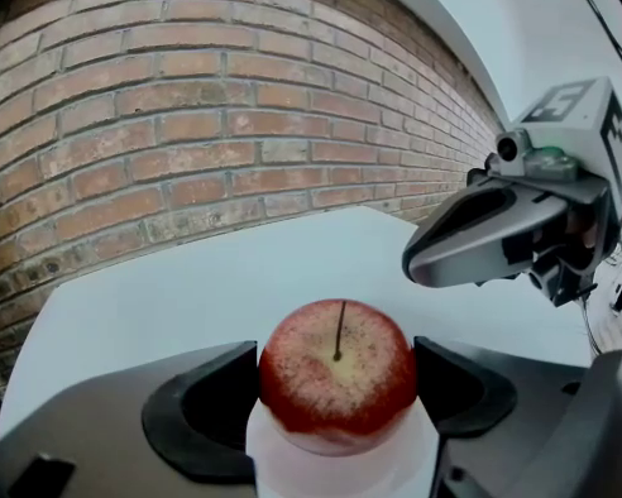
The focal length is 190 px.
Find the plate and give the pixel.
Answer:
(333,485)

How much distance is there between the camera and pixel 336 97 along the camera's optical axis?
385 mm

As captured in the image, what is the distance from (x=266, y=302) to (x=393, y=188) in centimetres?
59.2

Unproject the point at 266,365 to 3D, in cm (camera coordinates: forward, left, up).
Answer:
(8.3, 2.3, -5.6)

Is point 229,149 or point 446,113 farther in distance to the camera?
point 446,113

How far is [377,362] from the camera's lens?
0.242ft

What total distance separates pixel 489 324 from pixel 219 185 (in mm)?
484

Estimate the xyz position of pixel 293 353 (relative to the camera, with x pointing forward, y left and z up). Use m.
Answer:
(0.081, 0.009, -0.048)

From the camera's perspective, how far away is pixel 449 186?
0.874 metres

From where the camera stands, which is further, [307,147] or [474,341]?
[307,147]

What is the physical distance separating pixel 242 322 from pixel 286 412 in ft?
0.479

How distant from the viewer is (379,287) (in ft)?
0.797

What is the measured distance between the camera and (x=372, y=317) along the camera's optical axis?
0.301ft

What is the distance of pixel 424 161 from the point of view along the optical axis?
65.6 centimetres

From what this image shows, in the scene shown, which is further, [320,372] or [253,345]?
[253,345]

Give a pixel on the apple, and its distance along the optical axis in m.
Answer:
(338, 369), 0.073 m

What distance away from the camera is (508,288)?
0.199 metres

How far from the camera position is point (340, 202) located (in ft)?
1.705

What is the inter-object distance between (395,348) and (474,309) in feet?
0.665
